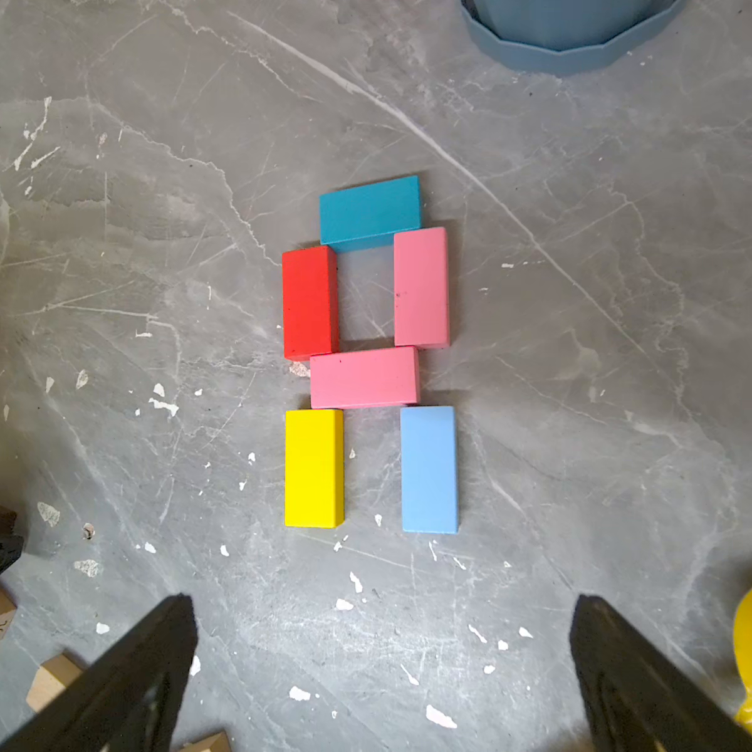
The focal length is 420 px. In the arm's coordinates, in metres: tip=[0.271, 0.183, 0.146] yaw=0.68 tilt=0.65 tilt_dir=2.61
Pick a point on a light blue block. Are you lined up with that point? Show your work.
Light blue block: at (430, 429)
Spot straight below the gripper: (441, 521)
Gap right in the picture ≈ -0.005 m
Gap up in the picture ≈ 0.043 m
Picture right, in the arm's axes = (cos(yaw), sin(yaw)) = (cos(0.68), sin(0.68)) = (0.778, 0.629)
Picture up, in the arm's axes = (-sin(yaw), cos(yaw)) = (-0.629, 0.778)
Move = gap right * picture right + gap up * picture up = -0.005 * (0.778, 0.629) + 0.043 * (-0.629, 0.778) = (-0.031, 0.030) m
New position = tip + move = (0.271, 0.183) + (-0.031, 0.030) = (0.240, 0.213) m
Length of the move = sqrt((-0.031)^2 + 0.030^2) = 0.043 m
Lined up (within 0.02 m)? 0.043 >= 0.02, so no
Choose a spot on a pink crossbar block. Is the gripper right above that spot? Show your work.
Pink crossbar block: at (371, 377)
Spot straight below the gripper: (441, 521)
Gap right in the picture ≈ -0.037 m
Gap up in the picture ≈ 0.070 m
Picture right, in the arm's axes = (cos(yaw), sin(yaw)) = (cos(0.68), sin(0.68)) = (0.778, 0.629)
Picture up, in the arm's axes = (-sin(yaw), cos(yaw)) = (-0.629, 0.778)
Move = gap right * picture right + gap up * picture up = -0.037 * (0.778, 0.629) + 0.070 * (-0.629, 0.778) = (-0.073, 0.031) m
New position = tip + move = (0.271, 0.183) + (-0.073, 0.031) = (0.198, 0.214) m
Length of the move = sqrt((-0.073)^2 + 0.031^2) = 0.079 m
Lined up (within 0.02 m)? 0.079 >= 0.02, so no
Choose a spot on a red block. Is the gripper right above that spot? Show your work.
Red block: at (308, 264)
Spot straight below the gripper: (441, 521)
Gap right in the picture ≈ -0.074 m
Gap up in the picture ≈ 0.132 m
Picture right, in the arm's axes = (cos(yaw), sin(yaw)) = (cos(0.68), sin(0.68)) = (0.778, 0.629)
Picture up, in the arm's axes = (-sin(yaw), cos(yaw)) = (-0.629, 0.778)
Move = gap right * picture right + gap up * picture up = -0.074 * (0.778, 0.629) + 0.132 * (-0.629, 0.778) = (-0.141, 0.056) m
New position = tip + move = (0.271, 0.183) + (-0.141, 0.056) = (0.130, 0.239) m
Length of the move = sqrt((-0.141)^2 + 0.056^2) = 0.152 m
Lined up (within 0.02 m)? 0.152 >= 0.02, so no
